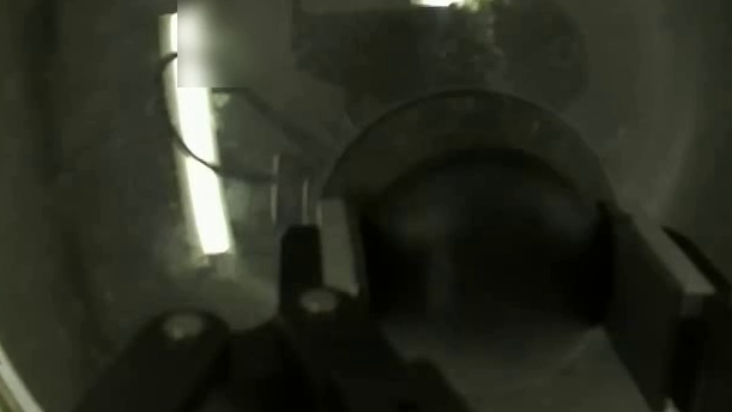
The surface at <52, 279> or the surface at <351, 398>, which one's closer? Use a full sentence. Between the surface at <351, 398> and the surface at <52, 279>, the lens is nearest to the surface at <351, 398>.
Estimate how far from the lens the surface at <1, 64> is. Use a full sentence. Relative to the camera, the surface at <1, 64> sits at a depth of 19.7 centimeters.
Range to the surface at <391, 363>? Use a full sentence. From the lens, the surface at <391, 363> is about 10.7 centimeters away.
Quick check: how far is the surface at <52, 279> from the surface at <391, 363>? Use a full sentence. Between the surface at <52, 279> and the surface at <391, 363>, the distance is 12.9 centimeters.
